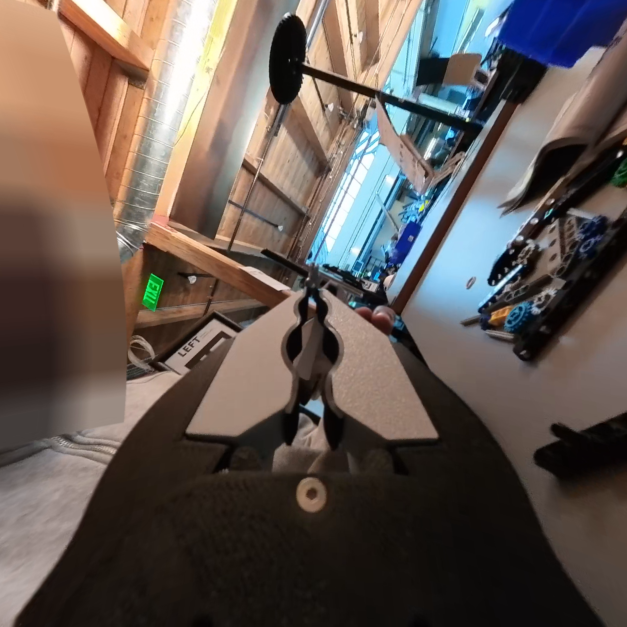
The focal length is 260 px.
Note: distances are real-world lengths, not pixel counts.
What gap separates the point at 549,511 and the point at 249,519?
0.375 ft

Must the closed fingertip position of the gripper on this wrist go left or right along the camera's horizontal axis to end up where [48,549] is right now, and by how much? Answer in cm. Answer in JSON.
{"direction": "left", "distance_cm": 15.0}

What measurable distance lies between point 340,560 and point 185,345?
785 millimetres

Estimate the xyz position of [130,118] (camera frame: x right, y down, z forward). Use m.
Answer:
(-1.546, -1.645, 2.222)

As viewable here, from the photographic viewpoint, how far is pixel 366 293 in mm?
1809

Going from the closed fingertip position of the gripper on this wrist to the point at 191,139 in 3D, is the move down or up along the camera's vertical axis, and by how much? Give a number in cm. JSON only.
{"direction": "up", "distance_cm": 154.8}

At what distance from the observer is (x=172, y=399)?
0.073m

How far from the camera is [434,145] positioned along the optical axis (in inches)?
190.33

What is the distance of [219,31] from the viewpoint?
6.925 feet

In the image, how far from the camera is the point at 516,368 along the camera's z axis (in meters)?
0.153

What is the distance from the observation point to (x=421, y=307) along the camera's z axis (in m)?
0.526

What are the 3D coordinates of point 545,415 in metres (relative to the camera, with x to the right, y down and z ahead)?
(0.104, 0.046, 0.118)

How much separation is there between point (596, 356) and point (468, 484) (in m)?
0.101

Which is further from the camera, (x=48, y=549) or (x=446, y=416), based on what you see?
(x=48, y=549)

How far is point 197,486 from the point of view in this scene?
5.1 centimetres

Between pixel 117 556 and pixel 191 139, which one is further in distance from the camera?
pixel 191 139

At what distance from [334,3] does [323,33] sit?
385mm

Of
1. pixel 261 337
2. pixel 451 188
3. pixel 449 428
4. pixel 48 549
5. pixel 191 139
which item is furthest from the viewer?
pixel 191 139

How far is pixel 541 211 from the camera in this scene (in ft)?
0.700

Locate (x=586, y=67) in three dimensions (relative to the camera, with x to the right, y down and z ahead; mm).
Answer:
(314, -283, 303)

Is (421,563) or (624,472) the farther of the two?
(624,472)

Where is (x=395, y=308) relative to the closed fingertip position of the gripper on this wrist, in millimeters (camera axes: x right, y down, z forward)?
(249, -2, 648)

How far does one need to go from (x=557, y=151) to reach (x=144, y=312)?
156.03 inches

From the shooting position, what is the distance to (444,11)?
487.0 centimetres

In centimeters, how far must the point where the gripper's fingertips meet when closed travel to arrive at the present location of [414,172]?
138.9

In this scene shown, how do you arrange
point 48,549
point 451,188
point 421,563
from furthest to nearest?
point 451,188 → point 48,549 → point 421,563

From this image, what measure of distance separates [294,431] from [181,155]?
297.1 cm
